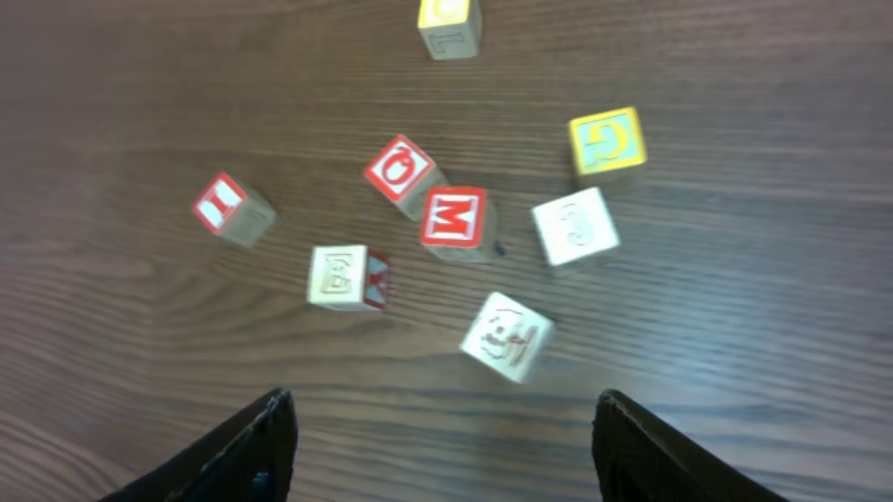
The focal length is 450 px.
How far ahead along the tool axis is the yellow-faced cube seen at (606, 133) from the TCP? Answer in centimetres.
14.1cm
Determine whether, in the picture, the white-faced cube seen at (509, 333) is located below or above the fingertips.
Above
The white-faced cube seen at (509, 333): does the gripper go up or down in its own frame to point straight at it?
Down
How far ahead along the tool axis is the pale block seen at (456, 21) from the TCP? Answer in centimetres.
21.2cm
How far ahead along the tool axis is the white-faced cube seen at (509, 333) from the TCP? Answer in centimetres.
9.0cm
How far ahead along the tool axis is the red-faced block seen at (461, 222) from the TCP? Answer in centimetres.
13.0cm
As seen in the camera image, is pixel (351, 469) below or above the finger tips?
Below
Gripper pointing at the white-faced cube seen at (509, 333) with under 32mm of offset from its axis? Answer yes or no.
No
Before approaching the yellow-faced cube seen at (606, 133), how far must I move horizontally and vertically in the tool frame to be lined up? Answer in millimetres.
Right by 75mm and up by 33mm
